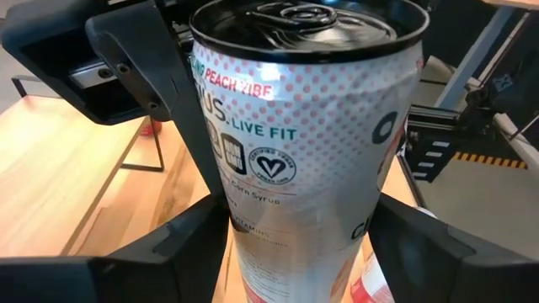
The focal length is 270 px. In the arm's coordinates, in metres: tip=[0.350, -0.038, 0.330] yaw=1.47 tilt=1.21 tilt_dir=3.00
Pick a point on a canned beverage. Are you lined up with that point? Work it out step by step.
Canned beverage: at (307, 66)
Where the gripper would land if lowered vertically: (297, 201)
Gap right in the picture ≈ -0.012 m (as if seen from straight overhead; perspective puts the point's pixel right of the landing spot)
Gap up in the picture ≈ -0.022 m (as if seen from straight overhead; perspective puts the point's pixel above the landing spot)
Picture right, in the arm's axes = (cos(yaw), sin(yaw)) = (cos(1.47), sin(1.47)) = (0.101, 0.995)
Picture up, in the arm's axes = (-sin(yaw), cos(yaw)) = (-0.995, 0.101)
Move = gap right · picture right + gap up · picture up = -0.012 · (0.101, 0.995) + (-0.022) · (-0.995, 0.101) = (0.021, -0.014) m
Goal = tip + move = (0.350, -0.038) + (0.021, -0.014) = (0.371, -0.052) m
Distance to move = √(0.021² + (-0.014)²) = 0.025 m
Lined up (within 0.02 m)? 0.025 ≥ 0.02, so no
